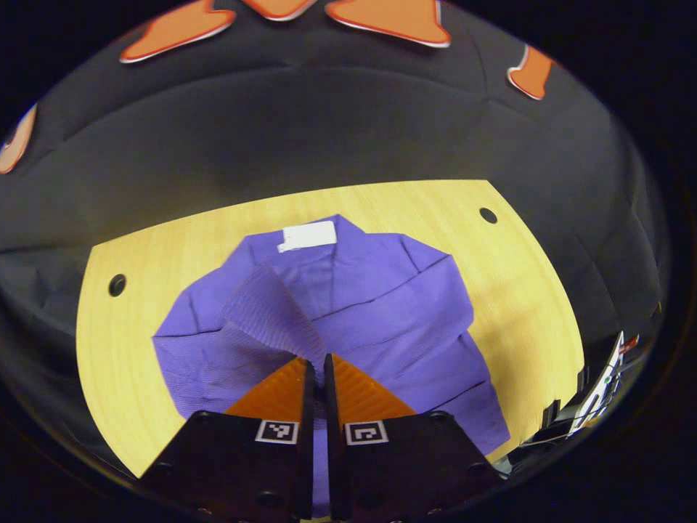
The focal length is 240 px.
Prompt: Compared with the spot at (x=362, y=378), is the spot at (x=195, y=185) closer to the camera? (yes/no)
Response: no

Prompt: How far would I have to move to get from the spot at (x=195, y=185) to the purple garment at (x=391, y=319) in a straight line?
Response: 43.5 cm

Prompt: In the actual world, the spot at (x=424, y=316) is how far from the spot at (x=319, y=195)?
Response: 35.2 cm

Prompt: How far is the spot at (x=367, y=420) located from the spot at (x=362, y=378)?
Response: 3.8 cm

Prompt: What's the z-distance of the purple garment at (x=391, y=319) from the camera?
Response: 33.5 cm

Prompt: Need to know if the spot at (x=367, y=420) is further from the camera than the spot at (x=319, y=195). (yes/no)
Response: no

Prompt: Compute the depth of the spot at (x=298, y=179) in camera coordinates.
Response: 43.4 cm

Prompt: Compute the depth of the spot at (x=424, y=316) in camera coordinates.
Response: 34.6 cm

